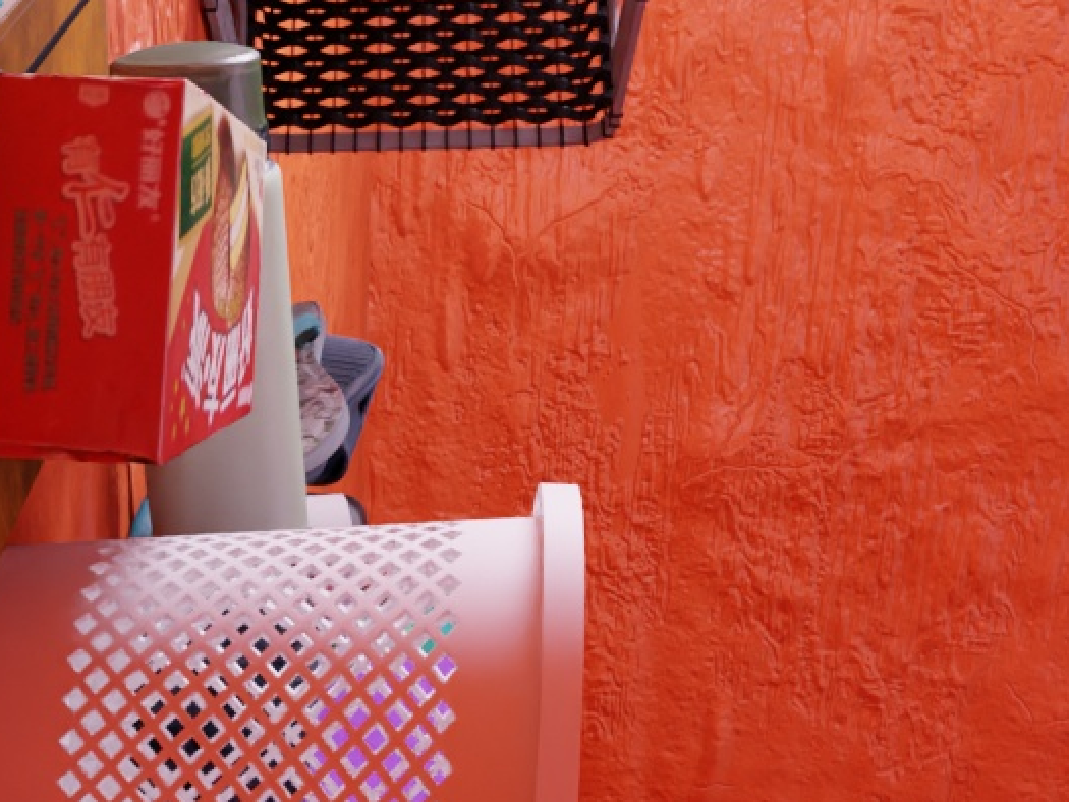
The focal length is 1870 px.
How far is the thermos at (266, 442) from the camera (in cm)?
84.0
